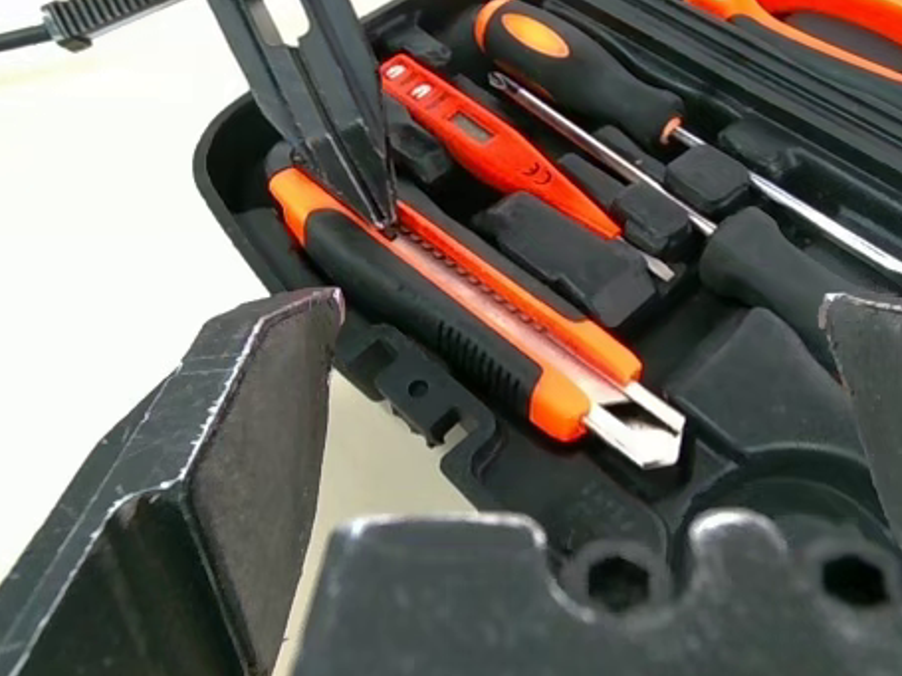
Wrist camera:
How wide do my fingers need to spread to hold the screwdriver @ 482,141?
I'd say 1.9 cm.

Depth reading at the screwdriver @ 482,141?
Approximately 23.5 cm.

